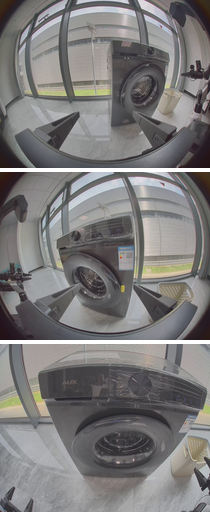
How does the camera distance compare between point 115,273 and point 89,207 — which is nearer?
point 115,273

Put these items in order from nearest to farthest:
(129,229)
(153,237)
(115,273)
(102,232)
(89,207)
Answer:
1. (129,229)
2. (102,232)
3. (115,273)
4. (153,237)
5. (89,207)

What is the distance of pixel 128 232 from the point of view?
7.72 inches

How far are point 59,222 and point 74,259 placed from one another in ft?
5.769

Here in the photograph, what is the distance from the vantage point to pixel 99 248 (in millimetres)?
264

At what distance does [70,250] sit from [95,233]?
0.221 metres

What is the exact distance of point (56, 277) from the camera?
1.294m

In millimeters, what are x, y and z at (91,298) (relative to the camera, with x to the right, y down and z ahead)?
(-129, 395, 439)

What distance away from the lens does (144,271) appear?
81.2 cm

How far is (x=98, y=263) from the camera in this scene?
288 mm

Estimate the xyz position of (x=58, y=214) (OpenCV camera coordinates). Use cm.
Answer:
(-141.9, -125.3, 119.4)

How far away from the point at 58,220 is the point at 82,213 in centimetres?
100.4

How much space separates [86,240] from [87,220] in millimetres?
941

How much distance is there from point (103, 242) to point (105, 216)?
82.9cm

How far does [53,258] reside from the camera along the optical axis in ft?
5.948

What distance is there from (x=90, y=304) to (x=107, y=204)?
1.420m

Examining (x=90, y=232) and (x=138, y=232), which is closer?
(x=90, y=232)

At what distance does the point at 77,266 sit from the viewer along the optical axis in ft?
1.204

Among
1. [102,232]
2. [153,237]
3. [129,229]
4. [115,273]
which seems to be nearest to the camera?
[129,229]

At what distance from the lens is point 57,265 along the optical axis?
1.947 m

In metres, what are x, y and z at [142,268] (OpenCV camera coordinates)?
(0.526, 0.180, 0.695)

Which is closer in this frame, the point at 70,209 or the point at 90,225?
the point at 90,225

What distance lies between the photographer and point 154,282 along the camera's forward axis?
0.736 metres
